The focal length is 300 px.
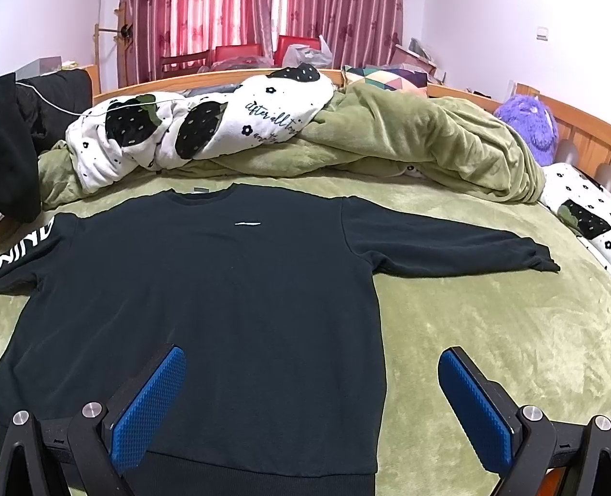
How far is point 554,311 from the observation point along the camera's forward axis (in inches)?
14.42

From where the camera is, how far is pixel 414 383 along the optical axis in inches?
11.45

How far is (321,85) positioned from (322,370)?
726mm

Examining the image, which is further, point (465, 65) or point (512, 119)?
point (465, 65)

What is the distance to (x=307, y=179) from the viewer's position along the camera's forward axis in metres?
0.716

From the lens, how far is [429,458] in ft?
0.718

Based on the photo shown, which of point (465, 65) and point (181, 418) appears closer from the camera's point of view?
point (181, 418)

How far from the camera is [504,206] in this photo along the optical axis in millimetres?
697

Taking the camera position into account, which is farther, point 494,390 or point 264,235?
point 264,235

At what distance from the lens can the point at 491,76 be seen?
50.72 inches

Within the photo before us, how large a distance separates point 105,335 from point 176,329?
106 mm

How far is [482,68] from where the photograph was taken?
4.449 feet

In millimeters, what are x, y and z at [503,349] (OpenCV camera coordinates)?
(267, 133, 319)

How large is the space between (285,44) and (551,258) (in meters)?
2.103

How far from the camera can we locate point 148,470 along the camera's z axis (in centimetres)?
18.9

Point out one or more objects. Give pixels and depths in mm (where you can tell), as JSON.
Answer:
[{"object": "purple plush toy", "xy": [531, 125], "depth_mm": 921}, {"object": "green plush blanket", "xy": [499, 330], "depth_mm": 345}, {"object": "rumpled green quilt", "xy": [427, 142], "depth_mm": 664}, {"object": "spotted pillow", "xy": [605, 229]}]

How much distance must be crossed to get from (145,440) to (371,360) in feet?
0.884

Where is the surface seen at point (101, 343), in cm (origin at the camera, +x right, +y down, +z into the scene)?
(-26.5, 12.0, 30.3)
